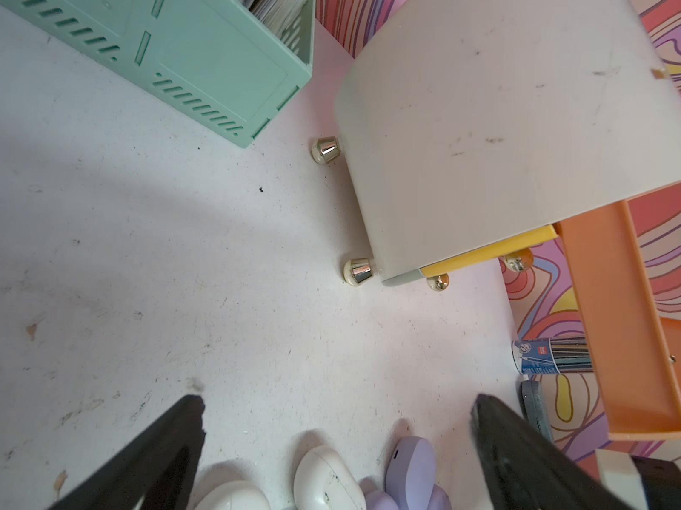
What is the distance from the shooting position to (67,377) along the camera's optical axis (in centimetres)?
13.0

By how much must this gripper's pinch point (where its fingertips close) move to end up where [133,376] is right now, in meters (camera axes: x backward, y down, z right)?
(-0.051, 0.010, -0.106)

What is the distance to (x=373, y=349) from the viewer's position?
0.952ft

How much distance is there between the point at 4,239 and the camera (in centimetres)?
12.6

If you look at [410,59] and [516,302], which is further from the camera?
[516,302]

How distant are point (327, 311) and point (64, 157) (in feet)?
0.653

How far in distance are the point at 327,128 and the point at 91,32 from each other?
0.722ft

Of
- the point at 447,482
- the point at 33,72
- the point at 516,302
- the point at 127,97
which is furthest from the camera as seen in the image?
the point at 516,302

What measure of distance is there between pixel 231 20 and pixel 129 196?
4.35 inches

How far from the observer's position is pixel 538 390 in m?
0.558

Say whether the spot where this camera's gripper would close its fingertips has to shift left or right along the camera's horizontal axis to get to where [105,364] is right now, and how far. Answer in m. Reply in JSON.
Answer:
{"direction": "left", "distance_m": 0.115}

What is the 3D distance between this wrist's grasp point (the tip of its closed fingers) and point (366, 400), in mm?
185

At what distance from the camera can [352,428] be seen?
24.2cm

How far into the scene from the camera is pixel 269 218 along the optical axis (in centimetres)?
23.9

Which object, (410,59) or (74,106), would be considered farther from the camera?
(410,59)

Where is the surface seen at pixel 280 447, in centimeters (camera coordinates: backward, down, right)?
(-19.3, 12.1, -4.1)

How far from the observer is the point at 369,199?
247 millimetres

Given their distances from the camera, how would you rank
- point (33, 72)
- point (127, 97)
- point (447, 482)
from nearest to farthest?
point (33, 72)
point (127, 97)
point (447, 482)

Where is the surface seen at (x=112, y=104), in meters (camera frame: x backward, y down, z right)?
(-0.174, -0.087, -0.141)

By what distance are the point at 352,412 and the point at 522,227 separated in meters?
0.189

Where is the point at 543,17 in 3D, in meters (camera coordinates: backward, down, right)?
(-0.158, -0.124, 0.113)

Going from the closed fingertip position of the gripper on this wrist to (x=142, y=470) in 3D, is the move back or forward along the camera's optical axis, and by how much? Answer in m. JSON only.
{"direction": "back", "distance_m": 0.028}

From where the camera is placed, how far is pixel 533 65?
0.518 ft

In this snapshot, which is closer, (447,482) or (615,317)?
(615,317)

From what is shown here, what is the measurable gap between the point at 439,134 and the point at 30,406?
0.245m

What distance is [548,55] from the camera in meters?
0.156

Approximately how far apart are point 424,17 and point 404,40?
0.017m
